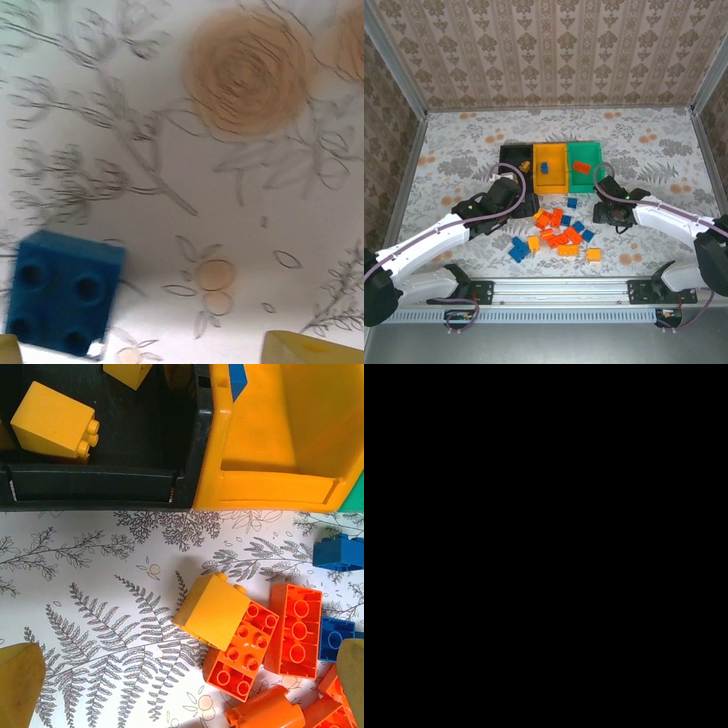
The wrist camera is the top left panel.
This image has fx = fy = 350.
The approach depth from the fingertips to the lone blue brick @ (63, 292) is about 0.5 inches.
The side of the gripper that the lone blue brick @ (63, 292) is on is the left.
